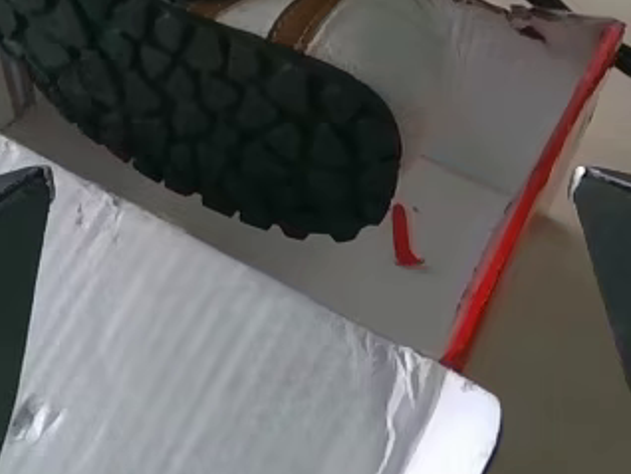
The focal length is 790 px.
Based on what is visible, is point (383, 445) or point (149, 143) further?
point (149, 143)

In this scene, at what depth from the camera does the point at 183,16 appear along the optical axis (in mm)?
150

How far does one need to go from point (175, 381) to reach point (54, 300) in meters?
0.03

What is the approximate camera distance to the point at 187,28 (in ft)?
0.49

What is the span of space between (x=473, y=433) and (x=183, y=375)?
0.156 feet

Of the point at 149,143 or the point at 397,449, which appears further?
the point at 149,143

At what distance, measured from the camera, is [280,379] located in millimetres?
131

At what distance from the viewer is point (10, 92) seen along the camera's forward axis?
0.25 metres

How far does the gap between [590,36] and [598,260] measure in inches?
4.99

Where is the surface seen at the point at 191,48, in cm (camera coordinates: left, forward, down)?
(2.5, 15.2, -3.8)

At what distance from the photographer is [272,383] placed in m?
0.13

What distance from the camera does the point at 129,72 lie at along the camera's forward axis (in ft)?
0.52

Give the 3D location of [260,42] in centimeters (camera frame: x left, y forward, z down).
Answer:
(1.0, 14.8, -3.8)

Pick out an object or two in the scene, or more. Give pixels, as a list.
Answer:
- light grey lace-up shoe (153, 54)

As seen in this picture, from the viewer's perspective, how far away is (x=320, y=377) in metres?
0.13

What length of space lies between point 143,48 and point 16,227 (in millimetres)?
75

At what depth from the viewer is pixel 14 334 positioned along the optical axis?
0.289ft
